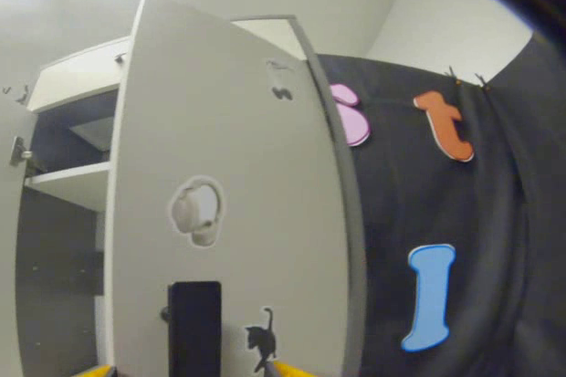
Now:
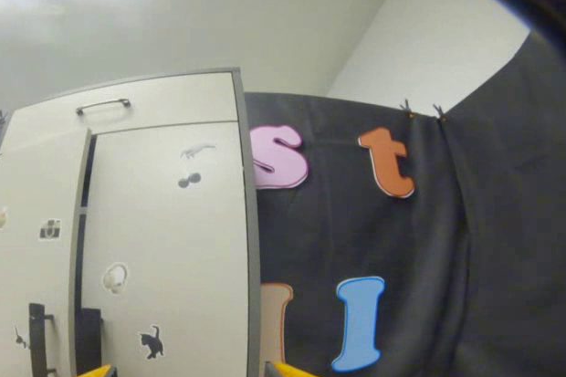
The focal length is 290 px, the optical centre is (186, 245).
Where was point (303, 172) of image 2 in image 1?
[365, 130]
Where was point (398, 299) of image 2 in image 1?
[467, 270]
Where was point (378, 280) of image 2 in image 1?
[448, 249]
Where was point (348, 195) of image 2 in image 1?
[412, 157]
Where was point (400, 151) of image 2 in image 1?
[454, 114]
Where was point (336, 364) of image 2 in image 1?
[406, 343]
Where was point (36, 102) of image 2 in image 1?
[67, 58]
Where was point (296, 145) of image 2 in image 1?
[353, 104]
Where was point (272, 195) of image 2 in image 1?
hidden
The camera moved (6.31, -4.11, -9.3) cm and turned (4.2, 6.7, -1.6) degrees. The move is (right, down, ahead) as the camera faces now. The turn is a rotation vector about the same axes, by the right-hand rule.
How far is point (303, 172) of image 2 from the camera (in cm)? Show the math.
In image 1: (365, 130)
Lens distortion: too large to triangulate
Depth by eye ≈ 78.2 cm
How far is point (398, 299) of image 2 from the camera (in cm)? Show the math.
In image 1: (467, 270)
Lens distortion: too large to triangulate
Depth by eye ≈ 66.3 cm
